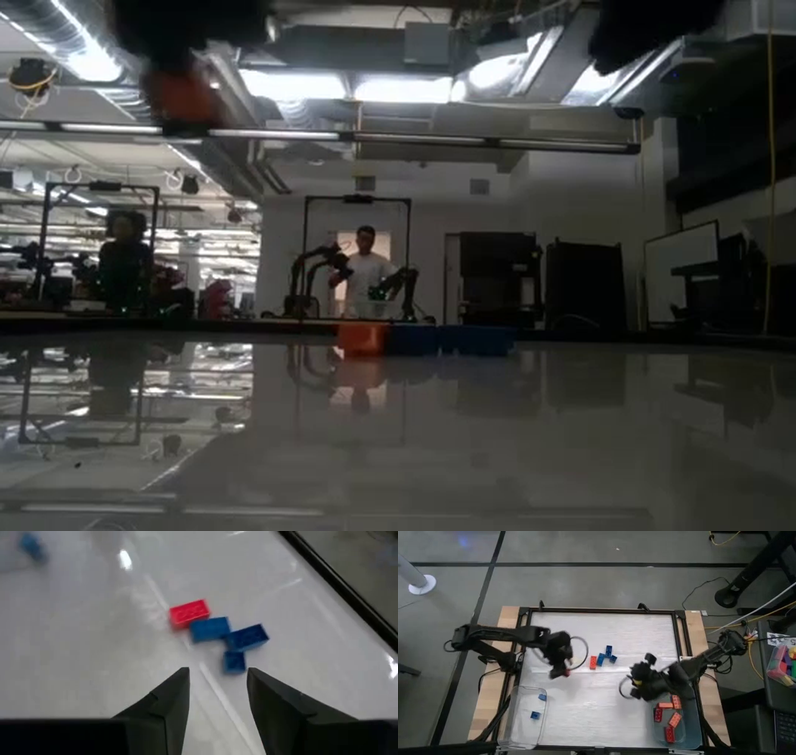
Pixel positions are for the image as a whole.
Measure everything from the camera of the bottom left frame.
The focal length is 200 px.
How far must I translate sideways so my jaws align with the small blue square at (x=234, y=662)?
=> Right by 43 mm
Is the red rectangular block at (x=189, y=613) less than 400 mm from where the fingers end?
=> Yes
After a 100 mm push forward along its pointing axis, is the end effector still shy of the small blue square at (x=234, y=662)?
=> Yes
